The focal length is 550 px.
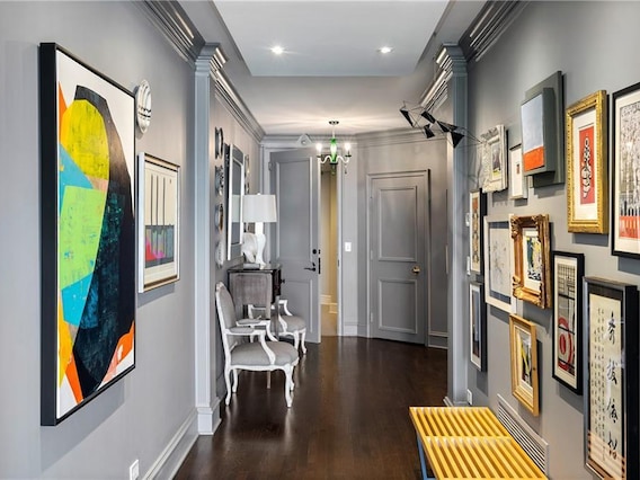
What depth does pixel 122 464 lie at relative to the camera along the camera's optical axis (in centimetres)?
239

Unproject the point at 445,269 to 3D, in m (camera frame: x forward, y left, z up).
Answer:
(6.27, -1.45, -0.34)

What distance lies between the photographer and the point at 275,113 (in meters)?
5.85

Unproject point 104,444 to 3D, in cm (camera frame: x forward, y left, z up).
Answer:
(220, 86, -81)

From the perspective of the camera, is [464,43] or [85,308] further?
[464,43]

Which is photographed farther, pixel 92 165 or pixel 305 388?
pixel 305 388

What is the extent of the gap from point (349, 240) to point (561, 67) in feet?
16.7

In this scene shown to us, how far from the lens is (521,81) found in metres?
2.66

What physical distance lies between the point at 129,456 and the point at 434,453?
136cm

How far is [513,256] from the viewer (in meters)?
2.71

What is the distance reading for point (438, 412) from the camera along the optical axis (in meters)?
2.93

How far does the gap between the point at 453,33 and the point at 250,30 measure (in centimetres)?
129

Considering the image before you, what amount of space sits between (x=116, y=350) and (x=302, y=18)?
1788 mm

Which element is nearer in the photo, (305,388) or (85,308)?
(85,308)

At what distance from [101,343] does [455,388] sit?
2.54m

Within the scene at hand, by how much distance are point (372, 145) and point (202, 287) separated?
12.8 ft

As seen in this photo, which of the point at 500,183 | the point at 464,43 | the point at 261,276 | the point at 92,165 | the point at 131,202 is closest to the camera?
the point at 92,165

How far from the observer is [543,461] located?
7.75 ft

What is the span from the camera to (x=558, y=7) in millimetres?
2191

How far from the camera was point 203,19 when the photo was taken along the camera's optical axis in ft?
10.3

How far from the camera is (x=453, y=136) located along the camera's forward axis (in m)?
3.52

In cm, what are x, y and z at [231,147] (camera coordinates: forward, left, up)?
(475, 76, 80)

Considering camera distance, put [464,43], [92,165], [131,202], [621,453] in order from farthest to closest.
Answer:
[464,43] → [131,202] → [92,165] → [621,453]
